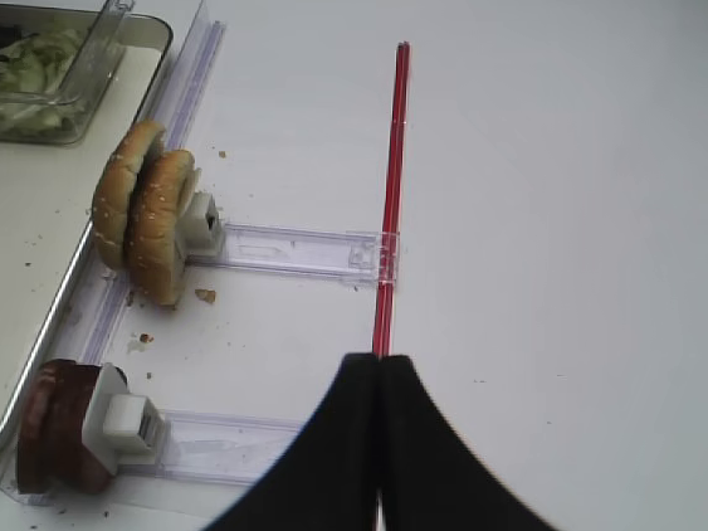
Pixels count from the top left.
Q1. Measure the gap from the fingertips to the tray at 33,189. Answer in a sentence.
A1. The gap between the jaw tips and the tray at 33,189 is about 38.0 cm.

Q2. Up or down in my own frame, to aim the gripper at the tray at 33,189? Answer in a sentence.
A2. In the gripper's frame, pointing straight at the tray at 33,189 requires the gripper to move down.

